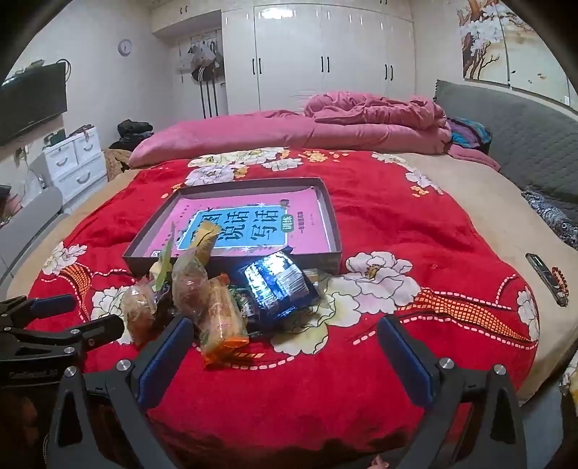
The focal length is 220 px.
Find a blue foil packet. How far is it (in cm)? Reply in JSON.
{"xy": [280, 289], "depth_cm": 19.4}
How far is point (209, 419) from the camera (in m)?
0.138
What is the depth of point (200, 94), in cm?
255.0
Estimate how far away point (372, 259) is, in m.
0.261
